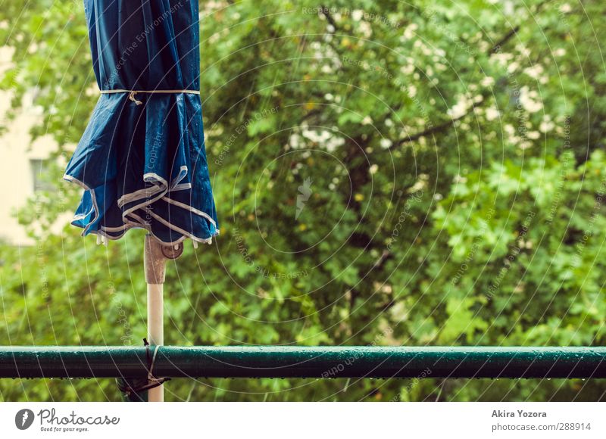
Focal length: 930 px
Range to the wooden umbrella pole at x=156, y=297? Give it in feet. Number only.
5.1
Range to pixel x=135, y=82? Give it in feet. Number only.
5.0
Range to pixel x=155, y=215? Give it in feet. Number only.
5.0
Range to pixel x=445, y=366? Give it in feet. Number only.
4.8
